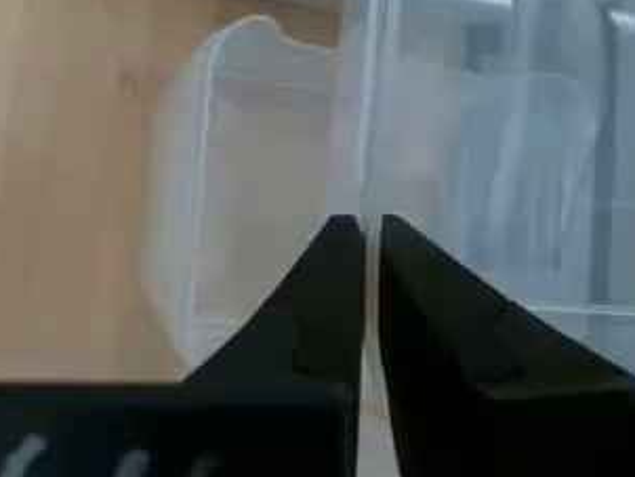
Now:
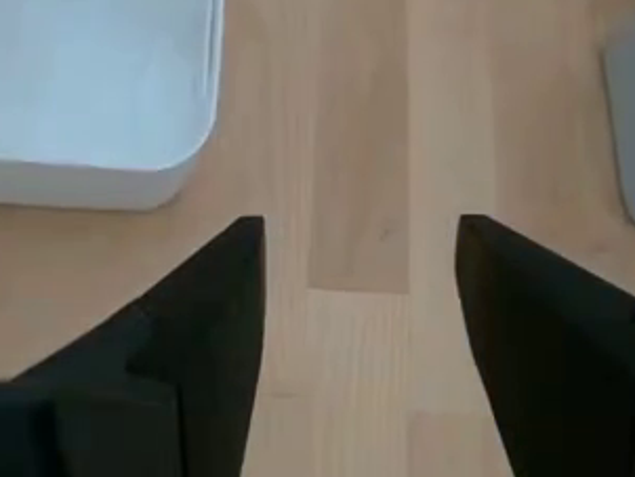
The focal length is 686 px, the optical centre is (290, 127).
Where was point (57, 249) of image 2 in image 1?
out of view
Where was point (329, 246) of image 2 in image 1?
out of view
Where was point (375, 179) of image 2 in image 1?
out of view
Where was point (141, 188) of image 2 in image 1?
out of view
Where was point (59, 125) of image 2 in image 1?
out of view
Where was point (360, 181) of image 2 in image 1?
out of view
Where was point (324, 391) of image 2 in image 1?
out of view
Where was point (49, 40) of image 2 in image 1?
out of view
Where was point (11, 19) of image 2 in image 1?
out of view
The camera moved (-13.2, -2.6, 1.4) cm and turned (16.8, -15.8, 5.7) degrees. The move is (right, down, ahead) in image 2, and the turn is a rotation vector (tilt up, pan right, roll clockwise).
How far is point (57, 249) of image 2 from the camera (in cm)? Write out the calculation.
Match in image 1: out of view, so can't triangulate
Depth by eye ~ 29.3 cm
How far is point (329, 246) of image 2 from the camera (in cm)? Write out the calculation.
Match in image 1: out of view, so can't triangulate
Depth by eye ~ 31.5 cm
